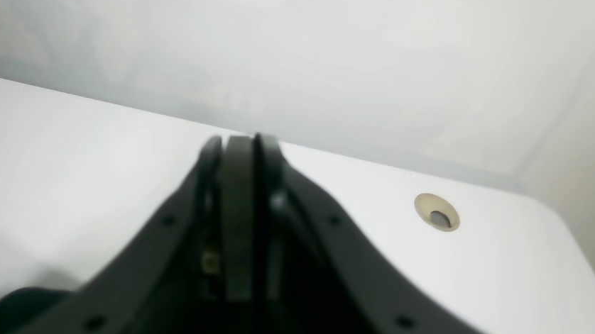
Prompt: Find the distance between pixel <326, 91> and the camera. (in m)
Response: approximately 0.592 m

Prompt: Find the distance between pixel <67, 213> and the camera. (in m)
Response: approximately 0.382 m

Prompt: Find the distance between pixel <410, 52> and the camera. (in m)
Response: approximately 0.567 m

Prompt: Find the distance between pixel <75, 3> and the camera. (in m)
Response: approximately 0.507 m

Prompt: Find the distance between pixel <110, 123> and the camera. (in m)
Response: approximately 0.490 m

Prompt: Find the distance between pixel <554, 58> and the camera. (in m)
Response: approximately 0.580 m

